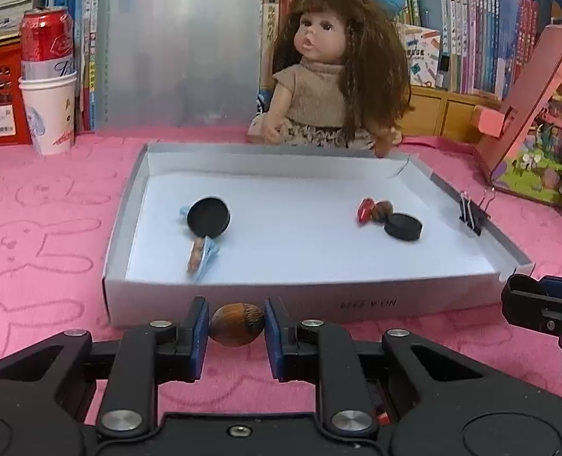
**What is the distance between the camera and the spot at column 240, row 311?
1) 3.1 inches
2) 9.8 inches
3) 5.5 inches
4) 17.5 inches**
3) 5.5 inches

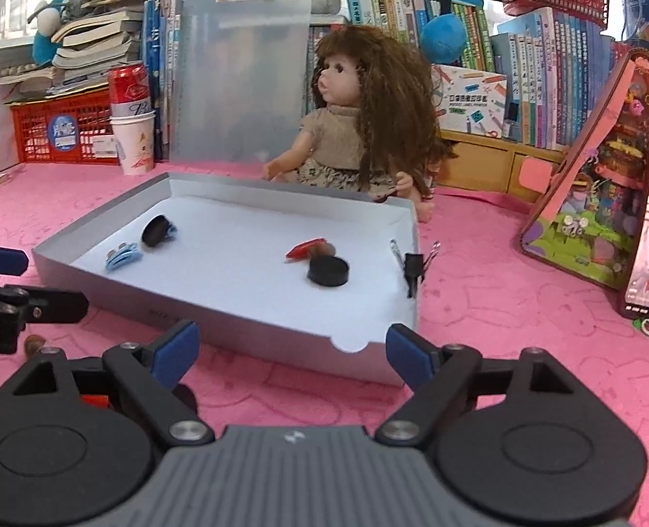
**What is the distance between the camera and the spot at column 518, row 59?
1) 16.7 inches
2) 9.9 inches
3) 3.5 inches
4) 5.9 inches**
1) 16.7 inches

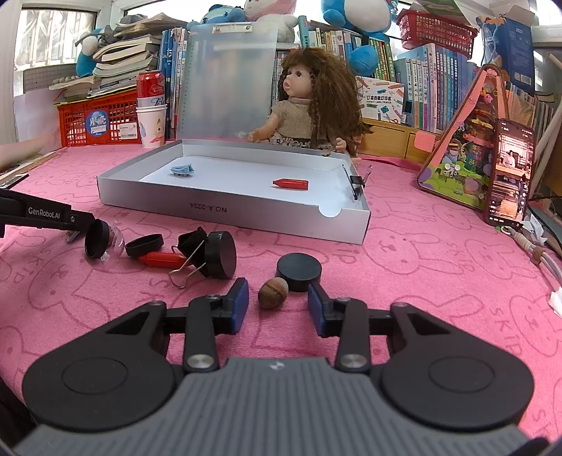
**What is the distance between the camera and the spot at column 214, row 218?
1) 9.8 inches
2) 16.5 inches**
1) 9.8 inches

